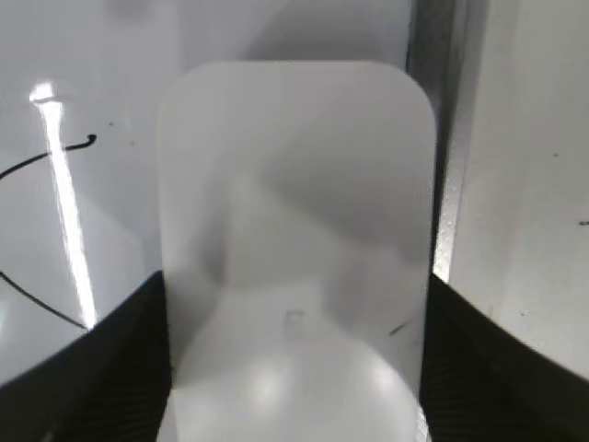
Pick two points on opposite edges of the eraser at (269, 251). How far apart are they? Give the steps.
True size ~ 6.0 cm
Endpoints: (163, 251), (428, 251)
Size in pixels = 428 - 163 = 265 px
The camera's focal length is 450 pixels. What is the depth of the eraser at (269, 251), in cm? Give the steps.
Depth = focal length * true size / size in pixels = 450 * 6.0 / 265 = 10.2 cm
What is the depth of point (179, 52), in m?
0.121
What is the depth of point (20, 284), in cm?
15.4
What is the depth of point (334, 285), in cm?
10.3
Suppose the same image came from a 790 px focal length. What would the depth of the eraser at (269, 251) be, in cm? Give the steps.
Depth = focal length * true size / size in pixels = 790 * 6.0 / 265 = 17.9 cm
